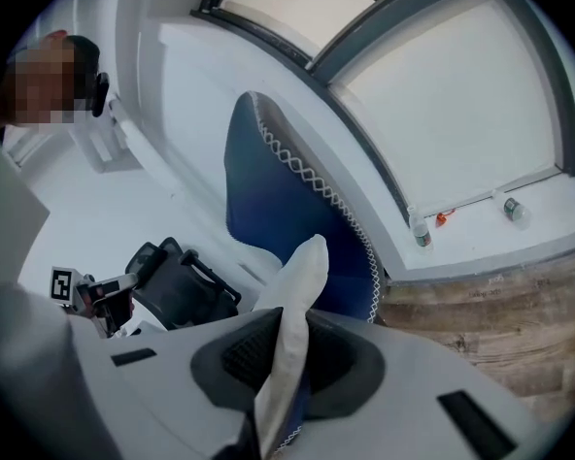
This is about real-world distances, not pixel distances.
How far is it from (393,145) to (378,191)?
0.255 meters

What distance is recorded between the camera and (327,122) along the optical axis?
41.1cm

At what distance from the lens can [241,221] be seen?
423 mm

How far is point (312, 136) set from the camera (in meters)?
0.363

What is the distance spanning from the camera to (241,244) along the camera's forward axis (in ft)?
2.581

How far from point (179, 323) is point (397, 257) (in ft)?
4.056

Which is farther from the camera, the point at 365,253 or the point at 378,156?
the point at 378,156

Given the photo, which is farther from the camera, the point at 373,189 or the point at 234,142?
the point at 373,189

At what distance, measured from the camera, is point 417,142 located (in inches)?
16.81

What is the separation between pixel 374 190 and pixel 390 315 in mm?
502

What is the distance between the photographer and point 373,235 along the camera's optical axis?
18.89 inches

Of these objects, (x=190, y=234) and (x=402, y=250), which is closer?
(x=402, y=250)

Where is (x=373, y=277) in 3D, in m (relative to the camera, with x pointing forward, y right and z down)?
(0.213, 0.141, 0.077)

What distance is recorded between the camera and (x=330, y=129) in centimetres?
40.4

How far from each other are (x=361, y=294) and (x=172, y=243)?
1.134 meters

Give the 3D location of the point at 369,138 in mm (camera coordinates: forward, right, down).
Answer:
(514, 339, -389)

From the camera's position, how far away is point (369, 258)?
205mm

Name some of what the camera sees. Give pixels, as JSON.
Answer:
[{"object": "large grey-framed window", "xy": [449, 93]}]
